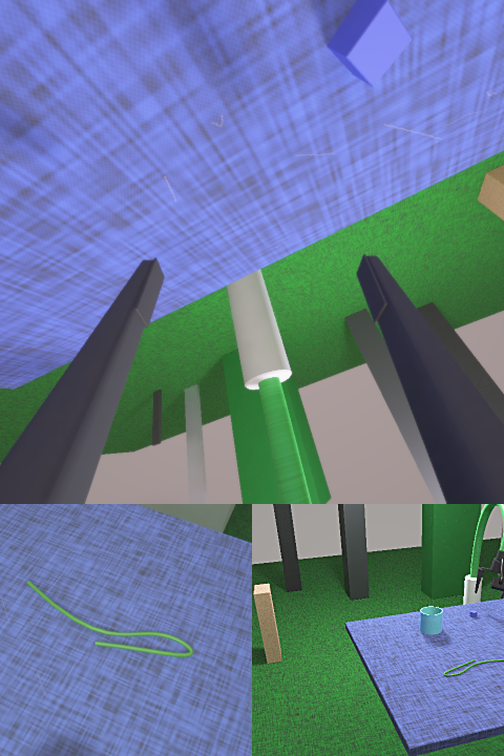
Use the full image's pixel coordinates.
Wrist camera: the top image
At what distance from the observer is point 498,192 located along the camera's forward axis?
46.26 inches

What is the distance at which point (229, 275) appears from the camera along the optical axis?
24.1 cm

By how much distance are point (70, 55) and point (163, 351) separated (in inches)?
78.72

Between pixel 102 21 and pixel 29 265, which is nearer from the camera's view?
pixel 102 21

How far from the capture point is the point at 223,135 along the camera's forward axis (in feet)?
0.472

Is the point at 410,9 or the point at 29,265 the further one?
the point at 29,265

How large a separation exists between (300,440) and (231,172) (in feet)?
6.335

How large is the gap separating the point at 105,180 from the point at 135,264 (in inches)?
2.94

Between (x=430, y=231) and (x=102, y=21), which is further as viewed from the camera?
(x=430, y=231)

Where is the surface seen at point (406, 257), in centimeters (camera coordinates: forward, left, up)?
(163.4, -102.0, -3.7)

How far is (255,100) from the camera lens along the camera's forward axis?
0.438 ft

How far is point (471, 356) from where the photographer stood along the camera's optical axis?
202.6cm

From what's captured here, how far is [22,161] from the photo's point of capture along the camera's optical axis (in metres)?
0.134

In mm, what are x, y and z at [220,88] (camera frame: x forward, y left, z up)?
(127, 15, 80)

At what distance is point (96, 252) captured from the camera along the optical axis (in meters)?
0.187

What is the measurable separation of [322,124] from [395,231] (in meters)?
1.456

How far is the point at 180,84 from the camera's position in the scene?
12.2 centimetres

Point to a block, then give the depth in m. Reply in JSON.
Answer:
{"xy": [370, 39], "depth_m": 0.105}
